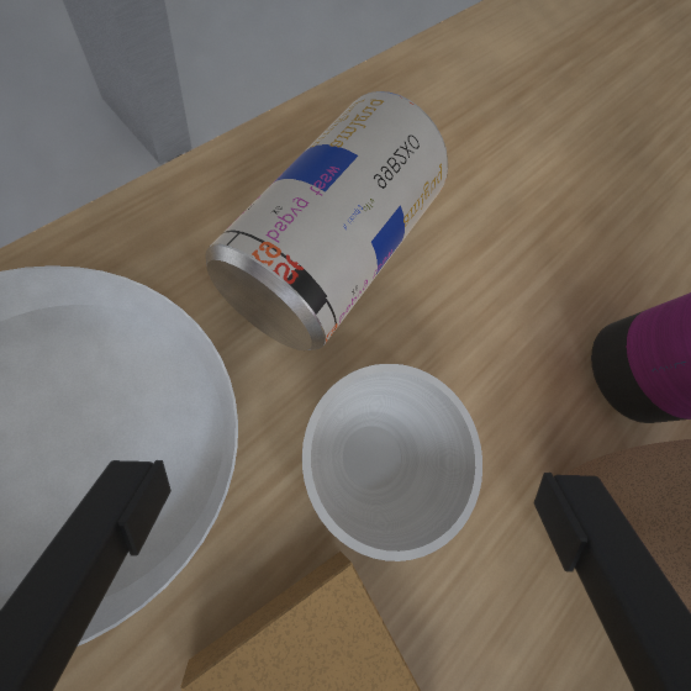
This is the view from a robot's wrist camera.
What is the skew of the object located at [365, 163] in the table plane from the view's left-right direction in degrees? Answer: ~55 degrees
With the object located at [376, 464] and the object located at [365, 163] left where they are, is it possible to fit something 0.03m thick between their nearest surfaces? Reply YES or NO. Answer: NO
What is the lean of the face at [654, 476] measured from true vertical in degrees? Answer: ~2 degrees
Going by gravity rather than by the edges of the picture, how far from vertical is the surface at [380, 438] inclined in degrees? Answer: ~90 degrees
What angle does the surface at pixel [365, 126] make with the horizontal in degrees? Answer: ~20 degrees
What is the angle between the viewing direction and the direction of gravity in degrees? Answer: ~21 degrees
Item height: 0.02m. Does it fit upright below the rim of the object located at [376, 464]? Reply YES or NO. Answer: YES
